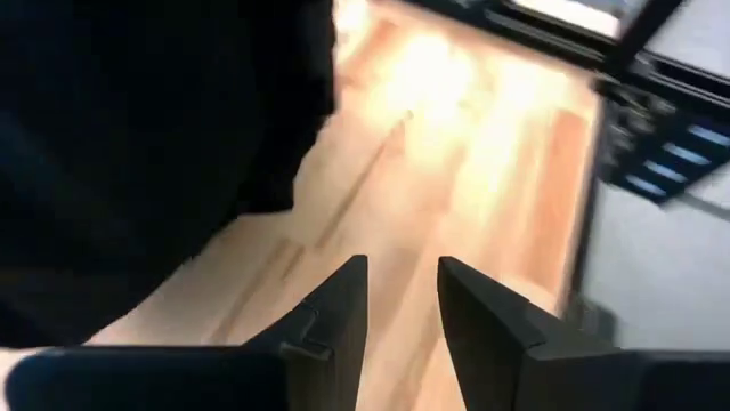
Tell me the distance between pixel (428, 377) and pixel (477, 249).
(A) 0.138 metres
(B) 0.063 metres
A

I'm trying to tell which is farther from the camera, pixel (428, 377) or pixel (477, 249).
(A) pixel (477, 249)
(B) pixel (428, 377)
A

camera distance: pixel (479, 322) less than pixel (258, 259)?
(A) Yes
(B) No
A

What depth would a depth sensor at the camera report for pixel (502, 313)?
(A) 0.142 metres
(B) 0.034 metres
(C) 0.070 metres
C

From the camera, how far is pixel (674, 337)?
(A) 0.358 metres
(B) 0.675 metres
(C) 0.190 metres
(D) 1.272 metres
A

